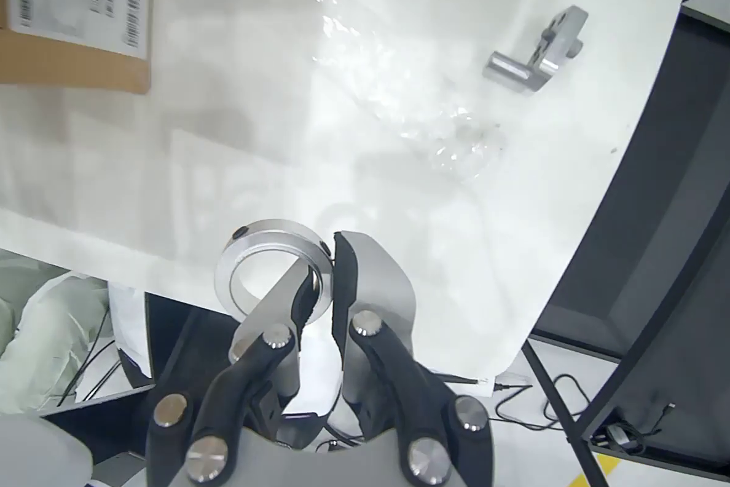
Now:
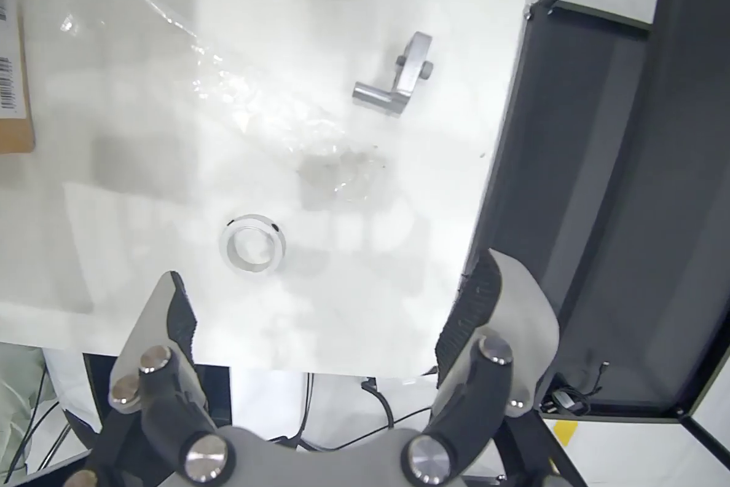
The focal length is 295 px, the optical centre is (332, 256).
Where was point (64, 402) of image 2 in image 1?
[119, 341]
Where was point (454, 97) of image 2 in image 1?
[595, 82]
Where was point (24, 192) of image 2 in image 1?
[132, 133]
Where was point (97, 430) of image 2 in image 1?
[145, 372]
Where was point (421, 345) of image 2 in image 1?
[497, 348]
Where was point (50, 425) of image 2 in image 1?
[101, 361]
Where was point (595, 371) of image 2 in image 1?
[657, 412]
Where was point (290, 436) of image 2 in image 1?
[320, 414]
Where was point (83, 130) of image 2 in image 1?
[198, 77]
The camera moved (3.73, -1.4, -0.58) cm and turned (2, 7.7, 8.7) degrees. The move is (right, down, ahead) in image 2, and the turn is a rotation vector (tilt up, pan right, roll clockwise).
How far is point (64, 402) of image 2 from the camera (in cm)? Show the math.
Match in image 1: (119, 341)
Lens distortion: too large to triangulate
Depth by eye ≈ 62.7 cm
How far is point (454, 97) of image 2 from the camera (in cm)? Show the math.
Match in image 1: (595, 82)
Lens distortion: too large to triangulate
Depth by eye ≈ 19.0 cm
